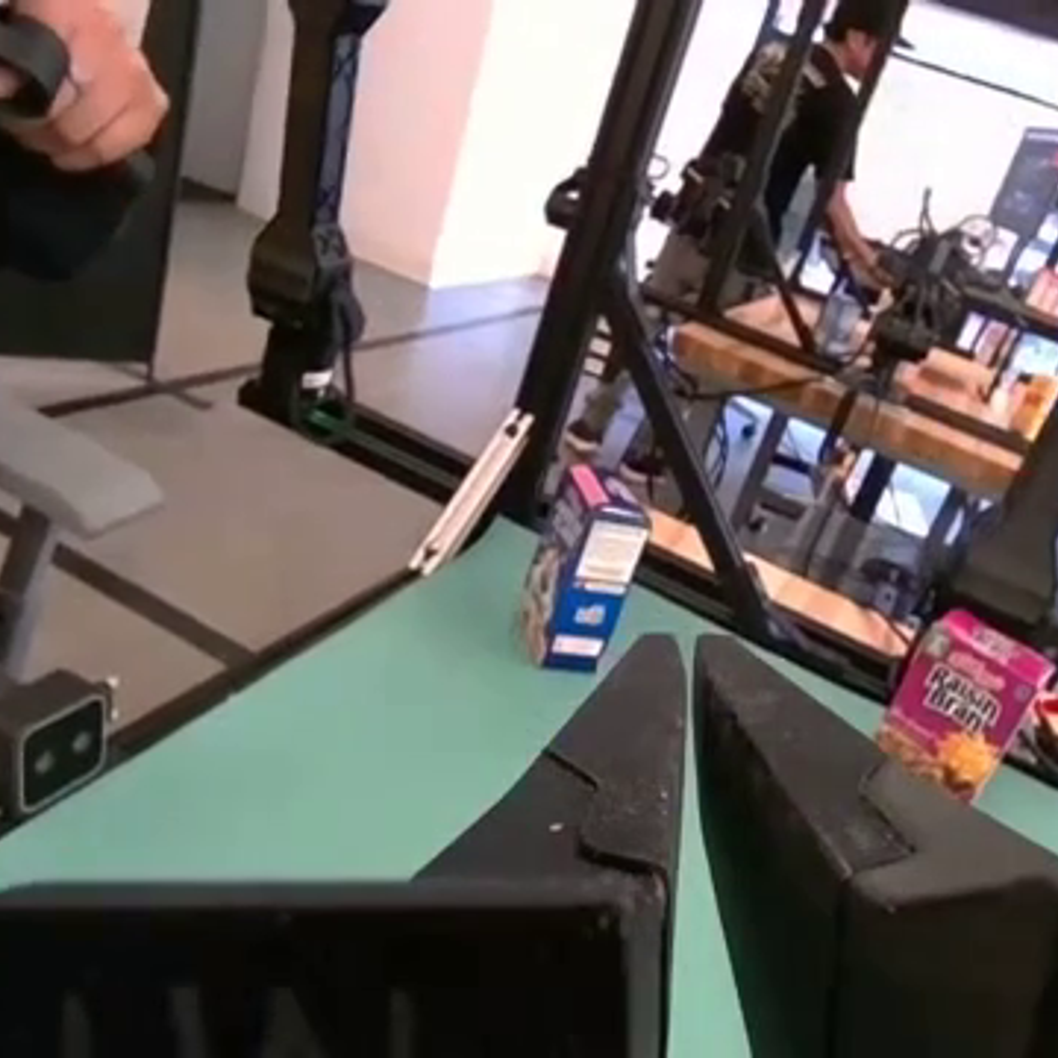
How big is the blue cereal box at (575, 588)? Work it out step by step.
Actual span: about 13.0 cm
Endpoints: (548, 664), (616, 480)
Span in the image = sqrt((616 - 548)^2 + (664 - 480)^2) = 196 px
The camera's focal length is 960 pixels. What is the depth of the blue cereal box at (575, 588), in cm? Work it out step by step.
Depth = focal length * actual span / span in the image = 960 * 13.0 / 196 = 63.7 cm
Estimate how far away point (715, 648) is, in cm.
10.2
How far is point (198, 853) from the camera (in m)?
0.42
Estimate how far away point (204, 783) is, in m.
0.46
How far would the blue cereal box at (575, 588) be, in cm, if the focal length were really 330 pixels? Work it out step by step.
Depth = focal length * actual span / span in the image = 330 * 13.0 / 196 = 21.9 cm
